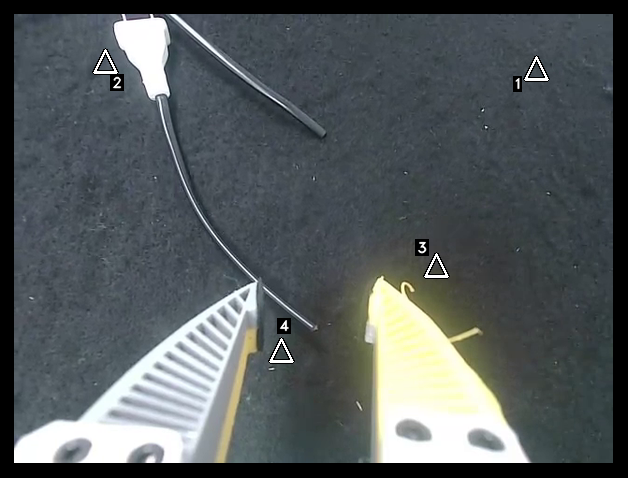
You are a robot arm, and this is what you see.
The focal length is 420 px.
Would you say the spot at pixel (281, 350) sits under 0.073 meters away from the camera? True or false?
false

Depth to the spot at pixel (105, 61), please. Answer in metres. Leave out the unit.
0.198

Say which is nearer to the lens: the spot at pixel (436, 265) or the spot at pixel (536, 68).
spot at pixel (436, 265)

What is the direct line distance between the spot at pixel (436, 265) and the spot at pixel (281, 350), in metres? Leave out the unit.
0.076

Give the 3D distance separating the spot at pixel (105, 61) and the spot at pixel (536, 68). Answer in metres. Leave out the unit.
0.222

